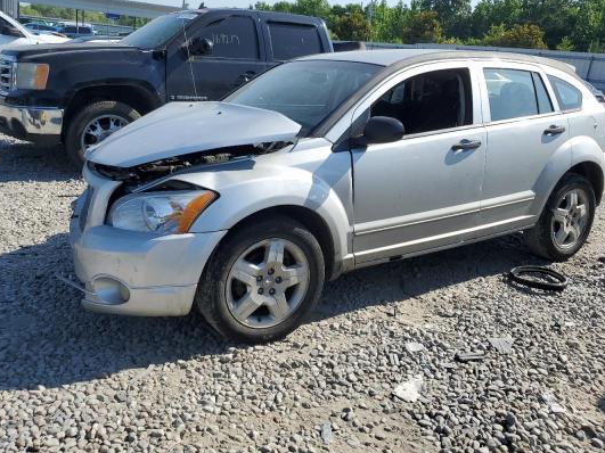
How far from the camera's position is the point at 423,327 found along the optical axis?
157 inches

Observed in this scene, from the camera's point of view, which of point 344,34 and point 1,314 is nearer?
point 1,314

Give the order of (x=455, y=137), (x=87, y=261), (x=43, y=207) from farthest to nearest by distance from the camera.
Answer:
(x=43, y=207) > (x=455, y=137) > (x=87, y=261)

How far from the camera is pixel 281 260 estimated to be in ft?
11.7

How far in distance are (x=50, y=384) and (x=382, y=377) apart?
177 cm

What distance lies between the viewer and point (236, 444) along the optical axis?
278 cm

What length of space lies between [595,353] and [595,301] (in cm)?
88

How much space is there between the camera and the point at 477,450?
9.19ft

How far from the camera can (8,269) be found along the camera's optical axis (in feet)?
14.9

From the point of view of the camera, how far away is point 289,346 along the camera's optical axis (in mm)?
3676

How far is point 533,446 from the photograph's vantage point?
2844 mm

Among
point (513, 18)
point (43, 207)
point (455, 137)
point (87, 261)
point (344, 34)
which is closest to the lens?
point (87, 261)

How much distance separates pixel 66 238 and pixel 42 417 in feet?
8.52

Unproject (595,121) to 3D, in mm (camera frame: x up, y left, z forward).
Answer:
(929, -2581, 5215)

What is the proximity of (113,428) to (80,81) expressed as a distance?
5220 mm

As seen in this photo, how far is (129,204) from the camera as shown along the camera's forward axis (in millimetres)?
3354

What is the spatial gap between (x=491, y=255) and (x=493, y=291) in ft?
2.86

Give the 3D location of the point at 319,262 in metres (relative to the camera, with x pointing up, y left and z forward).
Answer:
(-0.22, -0.11, 3.69)

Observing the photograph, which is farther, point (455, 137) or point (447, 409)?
point (455, 137)

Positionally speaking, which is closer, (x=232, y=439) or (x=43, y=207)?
(x=232, y=439)

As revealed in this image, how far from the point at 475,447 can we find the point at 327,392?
2.63ft

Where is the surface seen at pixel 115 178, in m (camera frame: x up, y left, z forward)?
(0.28, 1.09, 3.51)

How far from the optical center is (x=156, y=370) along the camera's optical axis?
3356 mm
